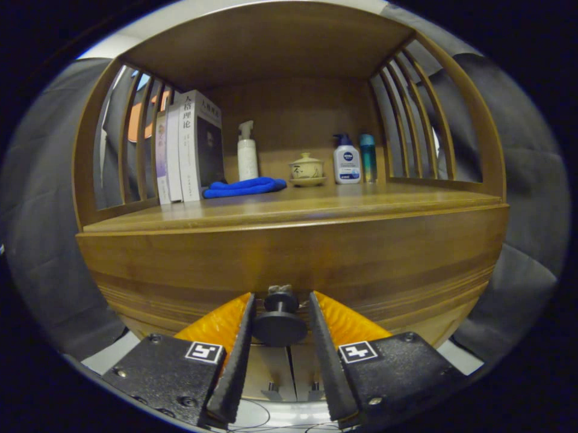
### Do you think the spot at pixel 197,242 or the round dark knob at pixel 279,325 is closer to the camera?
round dark knob at pixel 279,325

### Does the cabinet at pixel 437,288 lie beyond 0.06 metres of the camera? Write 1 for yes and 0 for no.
1

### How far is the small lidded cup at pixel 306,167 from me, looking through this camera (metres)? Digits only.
0.393

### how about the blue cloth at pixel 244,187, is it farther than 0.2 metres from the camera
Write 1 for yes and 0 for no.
1

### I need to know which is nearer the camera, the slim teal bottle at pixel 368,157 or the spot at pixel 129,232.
spot at pixel 129,232

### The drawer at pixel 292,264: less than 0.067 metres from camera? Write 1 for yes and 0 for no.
0

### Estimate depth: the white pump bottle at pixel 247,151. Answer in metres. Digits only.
0.415

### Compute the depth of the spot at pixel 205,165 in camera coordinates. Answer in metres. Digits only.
0.367

